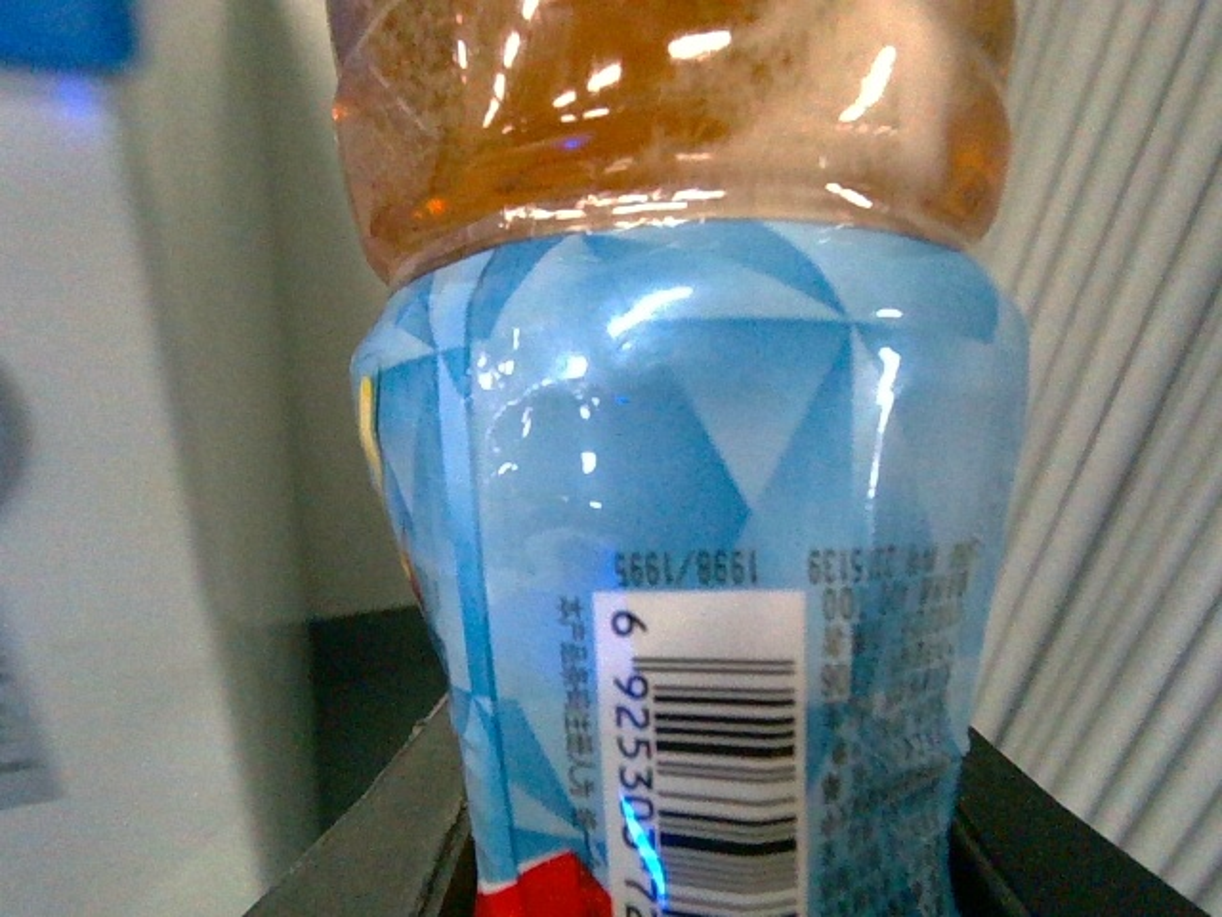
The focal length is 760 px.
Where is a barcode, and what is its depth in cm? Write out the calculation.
Location: (716, 767)
Opposite edges: (602, 756), (802, 753)
Span in the image = √((802 − 602)² + (756 − 753)²) = 200 px
Real span ≈ 1.7 cm
Distance = focal length × real span / span in the image = 760 × 1.7 / 200 = 6.5 cm
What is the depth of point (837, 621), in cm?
6.4
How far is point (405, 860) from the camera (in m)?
0.062
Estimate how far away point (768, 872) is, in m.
0.063
